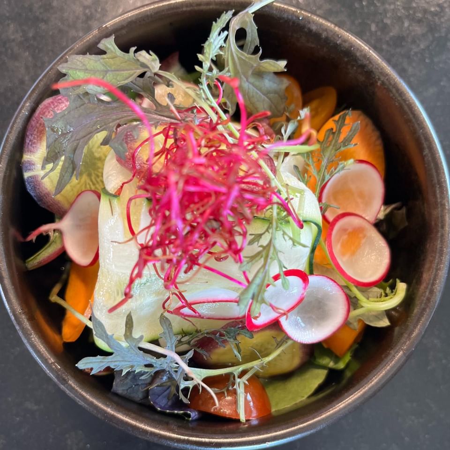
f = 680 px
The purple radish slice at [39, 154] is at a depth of 25.2 cm.
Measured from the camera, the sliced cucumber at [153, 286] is 23.8 cm away.
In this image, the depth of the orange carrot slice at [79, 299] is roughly 26.4 cm.
